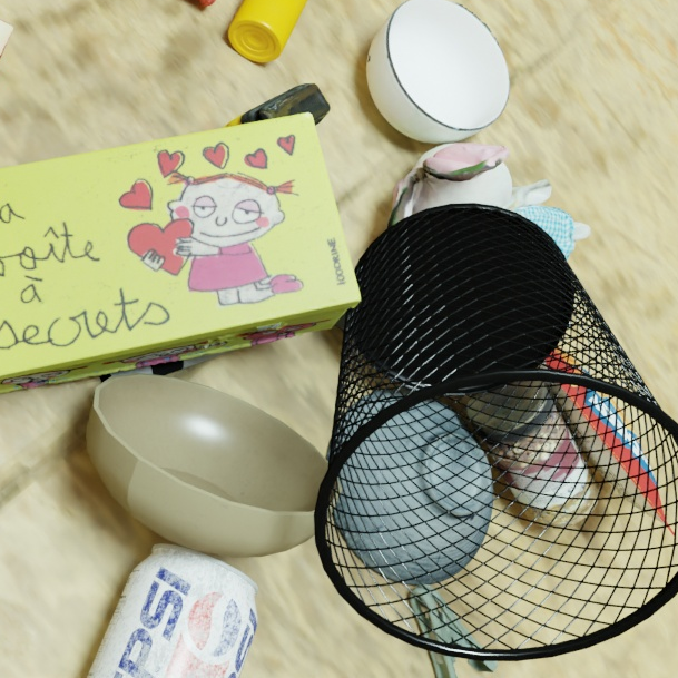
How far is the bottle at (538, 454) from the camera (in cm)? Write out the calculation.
Opposite edges: (505, 385), (563, 526)
True size ≈ 10.6 cm
Size in the image = √((563 - 505)² + (526 - 385)²) = 152 px
Focal length ≈ 1020 px
Distance from the camera = focal length × true size / size in the image = 1020 × 10.6 / 152 = 71.1 cm
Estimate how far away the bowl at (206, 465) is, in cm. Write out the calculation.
Opposite edges: (85, 431), (317, 498)
True size ≈ 14.0 cm
Size in the image = √((317 - 85)² + (498 - 431)²) = 241 px
Distance from the camera = focal length × true size / size in the image = 1020 × 14.0 / 241 = 59.3 cm
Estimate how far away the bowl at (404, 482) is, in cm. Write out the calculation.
Opposite edges: (422, 402), (422, 585)
True size ≈ 12.4 cm
Size in the image = 585 - 402 = 183 px
Distance from the camera = focal length × true size / size in the image = 1020 × 12.4 / 183 = 69.1 cm
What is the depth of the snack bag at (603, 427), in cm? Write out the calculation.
Opposite edges: (544, 361), (673, 530)
True size ≈ 15.4 cm
Size in the image = √((673 - 544)² + (530 - 361)²) = 213 px
Distance from the camera = focal length × true size / size in the image = 1020 × 15.4 / 213 = 73.7 cm
